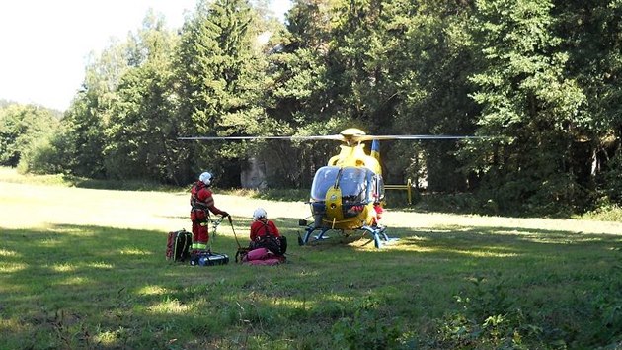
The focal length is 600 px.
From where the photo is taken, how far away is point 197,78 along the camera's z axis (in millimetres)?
54406

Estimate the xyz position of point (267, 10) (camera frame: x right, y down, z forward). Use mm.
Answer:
(-4528, -16943, 61688)

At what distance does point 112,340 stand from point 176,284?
3259 millimetres

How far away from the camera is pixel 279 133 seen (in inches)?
1943

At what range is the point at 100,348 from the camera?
18.6ft

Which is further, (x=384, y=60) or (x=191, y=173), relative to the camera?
(x=191, y=173)

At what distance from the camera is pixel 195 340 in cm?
609

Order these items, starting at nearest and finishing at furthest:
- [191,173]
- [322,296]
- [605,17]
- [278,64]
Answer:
[322,296], [605,17], [278,64], [191,173]

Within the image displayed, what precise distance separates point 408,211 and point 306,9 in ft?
76.2

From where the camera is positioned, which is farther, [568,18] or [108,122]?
[108,122]

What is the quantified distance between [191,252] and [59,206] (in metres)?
20.8

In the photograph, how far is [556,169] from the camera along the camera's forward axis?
30922 mm

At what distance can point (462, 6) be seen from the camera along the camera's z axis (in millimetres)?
39125

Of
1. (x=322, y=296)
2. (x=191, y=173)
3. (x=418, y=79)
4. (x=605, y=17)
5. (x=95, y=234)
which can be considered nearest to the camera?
(x=322, y=296)

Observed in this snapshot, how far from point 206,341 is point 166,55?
64441mm

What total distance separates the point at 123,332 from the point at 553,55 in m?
27.5

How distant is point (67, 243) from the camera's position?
599 inches

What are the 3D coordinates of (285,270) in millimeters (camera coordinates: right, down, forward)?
(-467, 1769, 11109)

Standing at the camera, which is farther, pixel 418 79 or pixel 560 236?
pixel 418 79

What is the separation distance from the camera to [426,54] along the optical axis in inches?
1416

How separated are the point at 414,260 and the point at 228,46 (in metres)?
45.3

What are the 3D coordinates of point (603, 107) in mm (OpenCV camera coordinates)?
(13229, -3056, 27047)

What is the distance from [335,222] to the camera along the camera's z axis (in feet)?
51.5
